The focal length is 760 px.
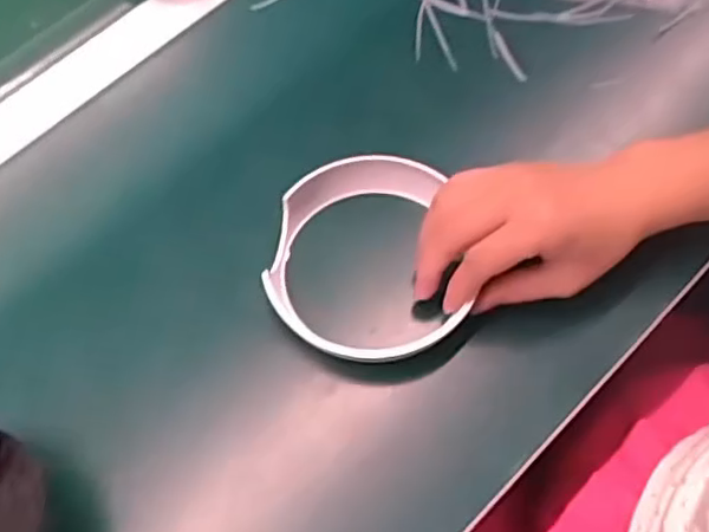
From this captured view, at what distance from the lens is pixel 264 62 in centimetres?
51.6

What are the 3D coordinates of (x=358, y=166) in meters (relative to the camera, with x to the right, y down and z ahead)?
(0.002, -0.057, 0.432)

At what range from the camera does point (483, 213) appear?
37.5cm

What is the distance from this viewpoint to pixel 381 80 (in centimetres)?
53.3

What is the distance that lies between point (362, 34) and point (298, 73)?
0.172 feet

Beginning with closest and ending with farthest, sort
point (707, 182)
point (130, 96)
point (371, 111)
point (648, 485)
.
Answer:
point (707, 182), point (648, 485), point (130, 96), point (371, 111)

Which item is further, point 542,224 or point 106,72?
point 106,72

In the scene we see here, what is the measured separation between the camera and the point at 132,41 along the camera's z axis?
1.741 feet

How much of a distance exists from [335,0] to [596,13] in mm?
176

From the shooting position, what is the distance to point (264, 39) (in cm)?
51.4

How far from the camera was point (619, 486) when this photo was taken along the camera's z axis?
18.04 inches

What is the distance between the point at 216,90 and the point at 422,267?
210 millimetres

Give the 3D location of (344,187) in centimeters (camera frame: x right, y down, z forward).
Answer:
(-0.6, -4.5, 43.8)

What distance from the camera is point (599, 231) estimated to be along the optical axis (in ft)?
1.234

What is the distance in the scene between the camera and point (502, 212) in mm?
372

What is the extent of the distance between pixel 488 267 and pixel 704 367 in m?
0.232

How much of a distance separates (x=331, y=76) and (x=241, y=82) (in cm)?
6.2

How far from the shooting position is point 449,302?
0.393m

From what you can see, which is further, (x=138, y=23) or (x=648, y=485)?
(x=138, y=23)

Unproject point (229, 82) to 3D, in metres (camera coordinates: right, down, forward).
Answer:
(-0.084, -0.123, 0.511)

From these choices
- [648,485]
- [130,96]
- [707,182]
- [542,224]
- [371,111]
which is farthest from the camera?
[371,111]

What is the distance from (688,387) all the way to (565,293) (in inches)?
6.71

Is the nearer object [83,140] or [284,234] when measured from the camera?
[284,234]
